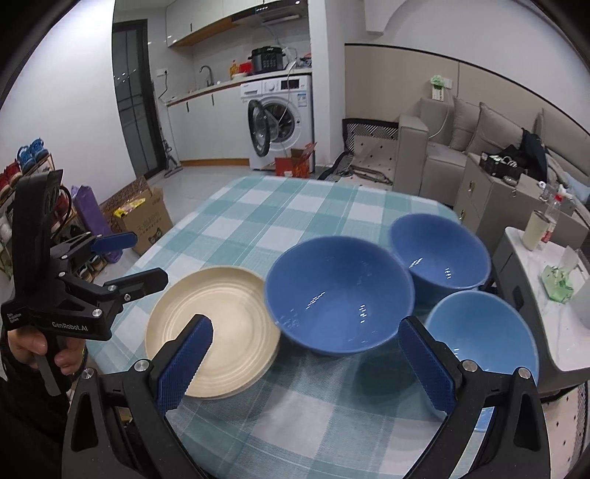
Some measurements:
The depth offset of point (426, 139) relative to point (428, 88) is -10.1 inches.
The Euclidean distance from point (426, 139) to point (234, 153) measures 70.1 inches.
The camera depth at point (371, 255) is 11.6 inches.
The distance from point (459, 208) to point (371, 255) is 42.9 inches.
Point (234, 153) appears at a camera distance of 81.4 inches.
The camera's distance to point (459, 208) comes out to 40.4 inches.
